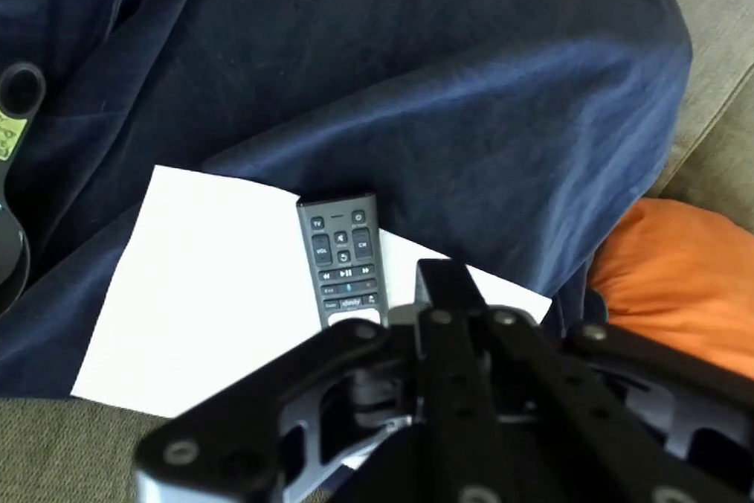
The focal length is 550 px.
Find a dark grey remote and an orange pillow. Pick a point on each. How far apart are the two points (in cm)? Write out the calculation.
Dark grey remote: pixel (337, 221), depth: about 34.8 cm
Orange pillow: pixel (687, 273), depth: about 64.9 cm
Difference in the image plane: about 41.9 cm
Depth difference = 64.9 - 34.8 = 30.1 cm
Distance = sqrt(difference in the image plane^2 + depth difference^2) = sqrt(41.9^2 + 30.1^2) = 51.6 cm
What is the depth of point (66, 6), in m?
0.335
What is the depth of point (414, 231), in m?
0.372
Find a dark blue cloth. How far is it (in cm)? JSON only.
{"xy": [465, 88], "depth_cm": 35.2}
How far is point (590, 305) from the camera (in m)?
0.510
